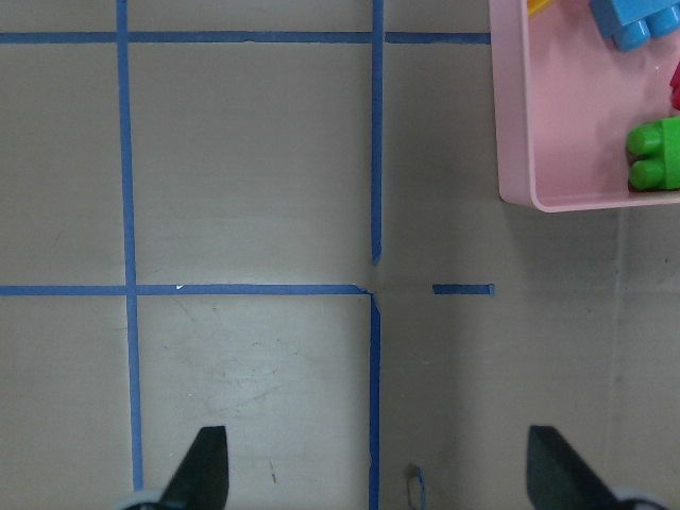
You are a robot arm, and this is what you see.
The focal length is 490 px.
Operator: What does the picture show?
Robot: A gripper's two dark fingertips are over a grey surface marked with a grid of blue tape, with a pink bin of colorful toy pieces at the top right.
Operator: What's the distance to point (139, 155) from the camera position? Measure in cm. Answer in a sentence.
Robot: The depth of point (139, 155) is 47.1 cm.
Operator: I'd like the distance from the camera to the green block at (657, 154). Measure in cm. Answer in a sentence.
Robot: Measured from the camera, the green block at (657, 154) is 44.6 cm away.
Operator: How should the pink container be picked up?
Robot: Grip it by one of its side walls and keep it level so nothing inside spills out.
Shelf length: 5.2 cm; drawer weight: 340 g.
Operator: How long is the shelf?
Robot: 5.2 cm
